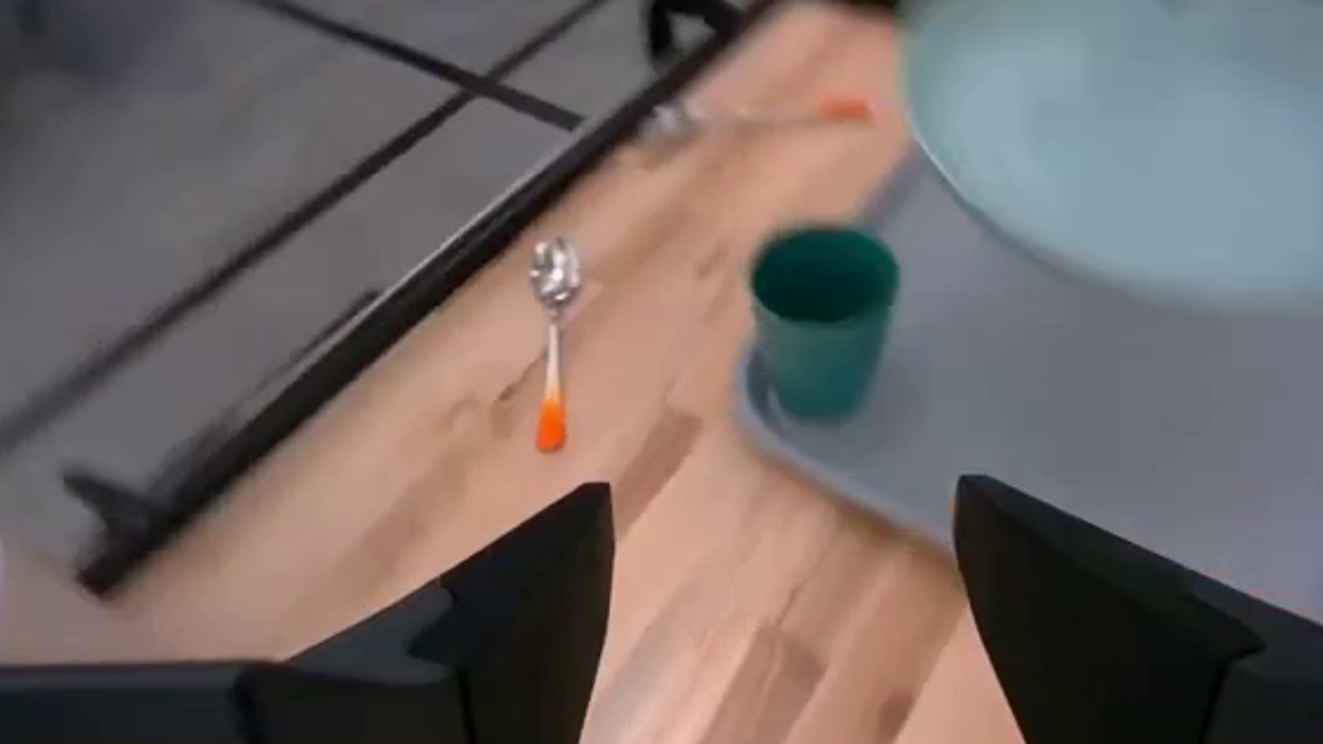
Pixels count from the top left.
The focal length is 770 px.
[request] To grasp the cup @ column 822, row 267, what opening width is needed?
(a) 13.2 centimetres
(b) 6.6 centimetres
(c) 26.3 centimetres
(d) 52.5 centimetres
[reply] b
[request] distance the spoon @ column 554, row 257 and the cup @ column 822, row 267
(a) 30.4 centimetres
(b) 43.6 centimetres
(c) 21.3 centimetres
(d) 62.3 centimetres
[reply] c
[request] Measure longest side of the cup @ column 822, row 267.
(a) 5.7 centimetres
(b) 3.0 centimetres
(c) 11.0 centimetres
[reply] c
